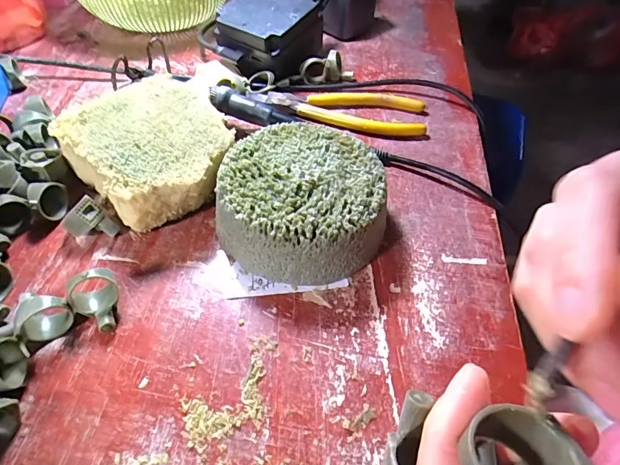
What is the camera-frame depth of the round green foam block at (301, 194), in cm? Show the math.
Edges: (215, 204), (387, 204)
Physical span across the view ≈ 10.9 cm
Apparent span = 387 - 215 = 172 px
Focal length ≈ 390 px
Depth = focal length * physical span / apparent span = 390 * 10.9 / 172 = 24.7 cm
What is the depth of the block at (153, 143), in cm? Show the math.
Edges: (110, 91), (191, 212)
Physical span across the view ≈ 10.1 cm
Apparent span = sqrt((191 - 110)^2 + (212 - 91)^2) = 146 px
Depth = focal length * physical span / apparent span = 390 * 10.1 / 146 = 27.0 cm
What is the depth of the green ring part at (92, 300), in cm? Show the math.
Edges: (100, 267), (101, 331)
Physical span across the view ≈ 3.5 cm
Apparent span = sqrt((101 - 100)^2 + (331 - 267)^2) = 64 px
Depth = focal length * physical span / apparent span = 390 * 3.5 / 64 = 21.3 cm
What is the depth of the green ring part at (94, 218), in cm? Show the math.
Edges: (77, 203), (112, 237)
Physical span across the view ≈ 3.1 cm
Apparent span = sqrt((112 - 77)^2 + (237 - 203)^2) = 49 px
Depth = focal length * physical span / apparent span = 390 * 3.1 / 49 = 24.7 cm
